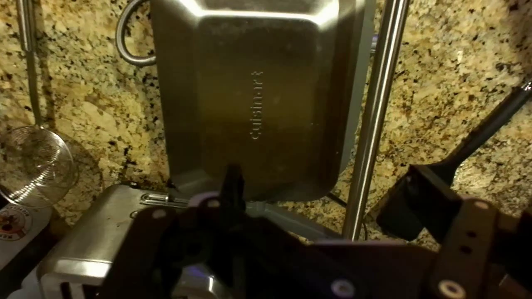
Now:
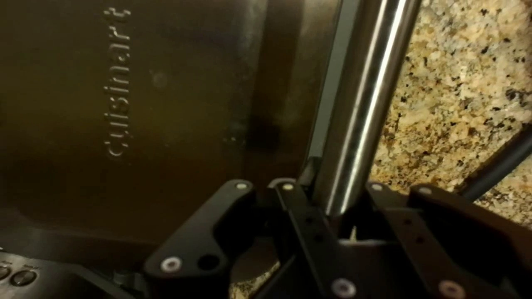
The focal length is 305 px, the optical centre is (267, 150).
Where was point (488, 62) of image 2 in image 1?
[478, 46]
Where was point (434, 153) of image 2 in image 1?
[443, 116]
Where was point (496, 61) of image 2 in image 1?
[485, 44]
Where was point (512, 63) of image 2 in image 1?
[498, 44]
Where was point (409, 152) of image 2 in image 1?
[423, 118]
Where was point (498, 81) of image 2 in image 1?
[488, 58]
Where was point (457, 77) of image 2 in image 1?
[455, 60]
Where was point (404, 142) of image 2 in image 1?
[419, 111]
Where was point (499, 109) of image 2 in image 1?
[492, 78]
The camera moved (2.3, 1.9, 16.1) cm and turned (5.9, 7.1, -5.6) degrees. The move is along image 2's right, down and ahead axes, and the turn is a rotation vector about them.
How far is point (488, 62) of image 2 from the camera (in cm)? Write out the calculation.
Same point in image 1: (478, 46)
Lens distortion: small
With the camera's turn undone = (478, 46) rotated by (-5.9, -7.1, 5.6) degrees = (429, 103)
Disparity in x = 429 - 488 = -59 px
Pixels from centre = 429 - 267 = 162 px
Depth = (focal length * move right - pixels from centre * move ahead) / disparity = (305 * 2.3 - 162 * 16.1) / (-59) = (701.5 - 2608.2) / (-59) = -1906.7 / (-59) = 32.3 cm
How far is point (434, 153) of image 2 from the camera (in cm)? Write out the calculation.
Same point in image 1: (443, 116)
Lens distortion: small
With the camera's turn undone = (443, 116) rotated by (-5.9, -7.1, 5.6) degrees = (396, 163)
Disparity in x = 396 - 434 = -38 px
Pixels from centre = 396 - 267 = 129 px
Depth = (focal length * move right - pixels from centre * move ahead) / disparity = (305 * 2.3 - 129 * 16.1) / (-38) = (701.5 - 2076.9) / (-38) = -1375.4 / (-38) = 36.2 cm
